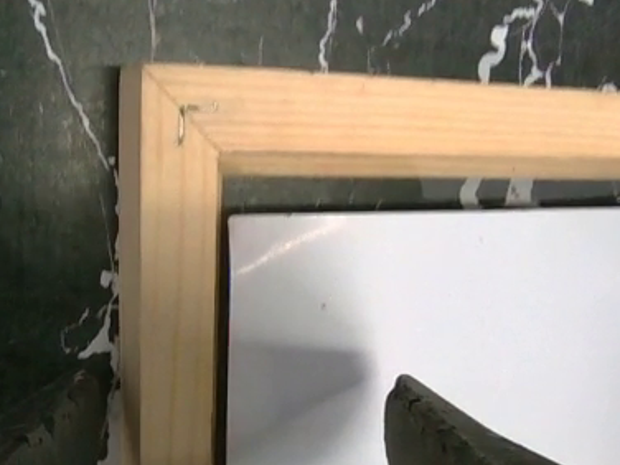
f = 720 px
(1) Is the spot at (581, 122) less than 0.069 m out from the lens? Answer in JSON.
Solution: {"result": false}
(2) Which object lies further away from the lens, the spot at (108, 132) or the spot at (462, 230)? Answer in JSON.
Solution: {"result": "spot at (462, 230)"}
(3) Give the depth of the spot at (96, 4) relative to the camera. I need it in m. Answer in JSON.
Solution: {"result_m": 0.135}
